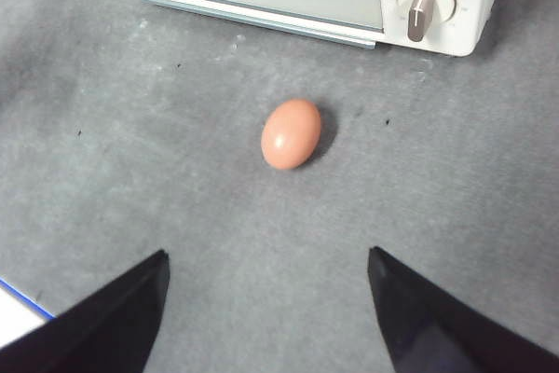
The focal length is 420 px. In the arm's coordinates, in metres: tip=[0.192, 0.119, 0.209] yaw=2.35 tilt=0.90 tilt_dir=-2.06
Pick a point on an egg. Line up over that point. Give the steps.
Egg: at (291, 134)
Where the gripper would land: (366, 328)
Offset right in the image: about -0.037 m
Offset up in the image: about 0.132 m
Image right, in the arm's axes = (cos(yaw), sin(yaw)) = (cos(2.35), sin(2.35)) = (-0.703, 0.711)
Image up, in the arm's axes = (-sin(yaw), cos(yaw)) = (-0.711, -0.703)
Move = offset right * image right + offset up * image up = -0.037 * (-0.703, 0.711) + 0.132 * (-0.711, -0.703) = (-0.068, -0.119) m
New position = tip + move = (0.192, 0.119) + (-0.068, -0.119) = (0.124, 0.000) m
Distance to move = sqrt((-0.068)^2 + (-0.119)^2) = 0.137 m
Lined up to begin with (within 0.02 m)? 0.137 >= 0.02, so no
